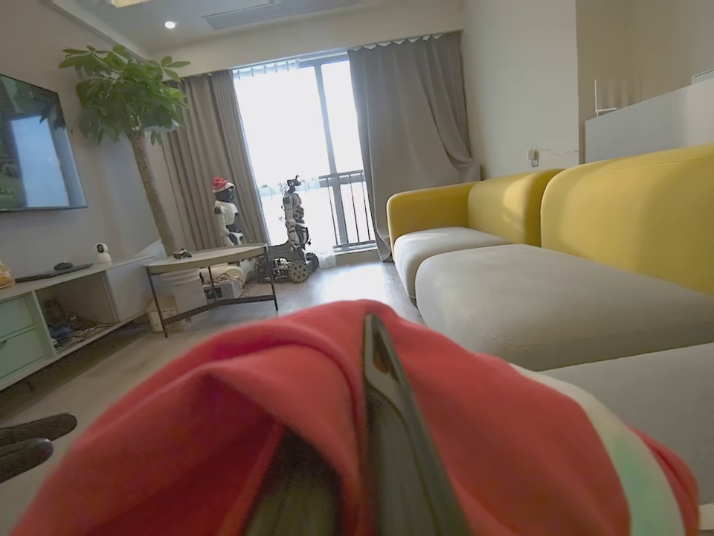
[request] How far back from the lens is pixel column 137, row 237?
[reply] ~290.7 centimetres.
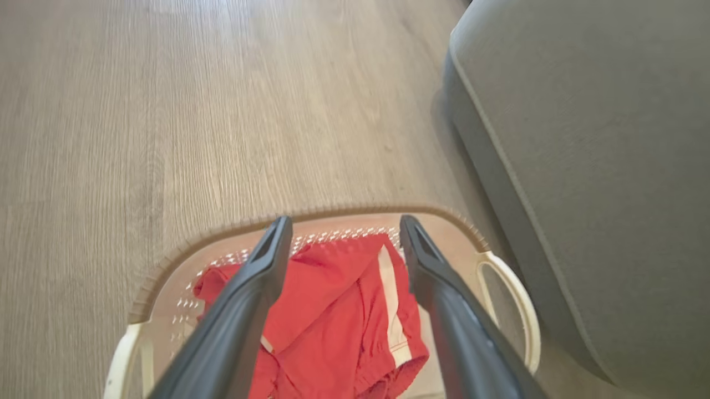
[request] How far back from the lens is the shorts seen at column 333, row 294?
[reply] ~26.3 centimetres.
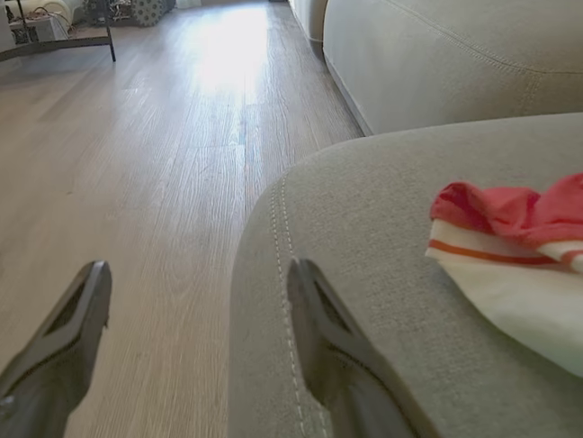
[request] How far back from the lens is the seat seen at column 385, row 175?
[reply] ~28.8 centimetres.
